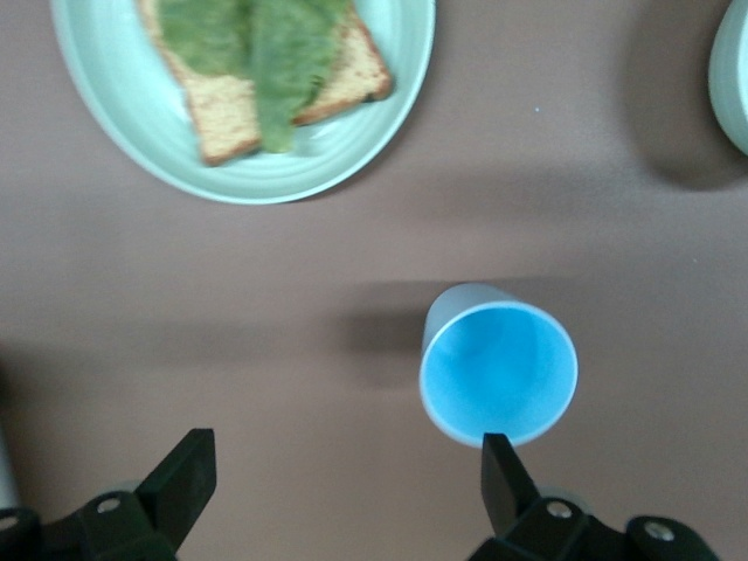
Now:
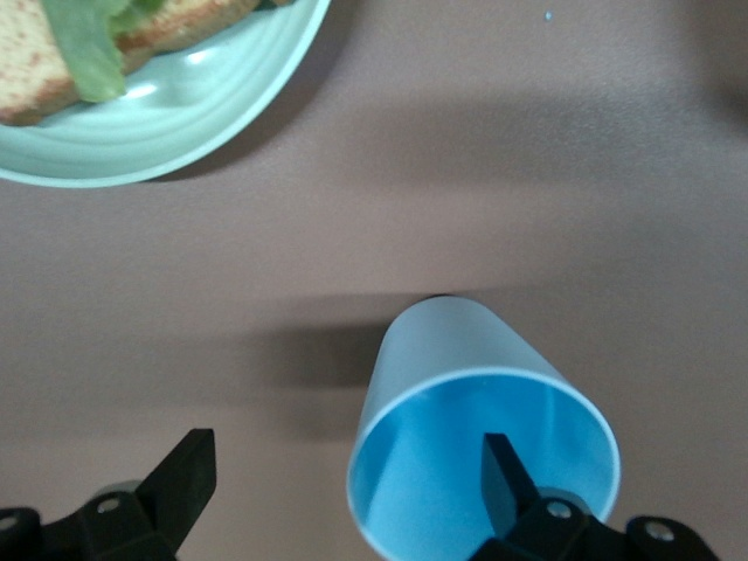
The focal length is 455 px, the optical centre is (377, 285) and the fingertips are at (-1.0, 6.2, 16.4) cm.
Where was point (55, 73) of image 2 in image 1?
[246, 137]
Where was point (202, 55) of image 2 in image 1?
[326, 127]
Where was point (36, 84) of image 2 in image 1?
[235, 143]
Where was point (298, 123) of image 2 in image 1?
[380, 169]
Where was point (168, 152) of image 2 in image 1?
[300, 185]
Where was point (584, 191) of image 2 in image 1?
[560, 220]
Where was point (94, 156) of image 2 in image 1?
[253, 185]
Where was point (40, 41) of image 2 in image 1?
[241, 119]
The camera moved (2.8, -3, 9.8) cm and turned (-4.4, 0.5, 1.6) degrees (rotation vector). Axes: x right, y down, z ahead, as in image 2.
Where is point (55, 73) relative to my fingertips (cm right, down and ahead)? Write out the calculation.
Match in image 1: (246, 137)
Lens distortion: small
With the camera's turn undone = (246, 137) rotated by (4.4, -0.5, -1.6) degrees = (233, 101)
Disparity in x = 233 - 55 = 178 px
Pixels from centre = 233 - 377 = -144 px
Depth = (focal length * move right - pixels from centre * move ahead) / disparity = (455 * 2.8 - (-144) * 9.8) / 178 = (1274 - (-1411.2)) / 178 = 2685.2 / 178 = 15.1 cm
Right of the camera = (x - centre x) * depth / focal length = (55 - 377) * 15.1 / 455 = -10.7 cm
Down from the camera = (y - centre y) * depth / focal length = (73 - 285) * 15.1 / 455 = -7.0 cm
Offset = (right, down, depth) - fingertips = (-10.7, -7.0, 15.1) - (-1.0, 6.2, 16.4) = (-9.7, -13.2, -1.3) cm
Between the fingers? no
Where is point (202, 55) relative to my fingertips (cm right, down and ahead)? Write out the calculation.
Match in image 1: (326, 127)
Lens distortion: small
With the camera's turn undone = (326, 127) rotated by (4.4, -0.5, -1.6) degrees = (315, 88)
Disparity in x = 315 - 202 = 113 px
Pixels from centre = 315 - 377 = -62 px
Depth = (focal length * move right - pixels from centre * move ahead) / disparity = (455 * 2.8 - (-62) * 9.8) / 113 = (1274 - (-607.6)) / 113 = 1881.6 / 113 = 16.7 cm
Right of the camera: about -6.5 cm
Down from the camera: about -8.6 cm
Offset = (right, down, depth) - fingertips = (-6.5, -8.6, 16.7) - (-1.0, 6.2, 16.4) = (-5.5, -14.8, 0.3) cm
Between the fingers? no
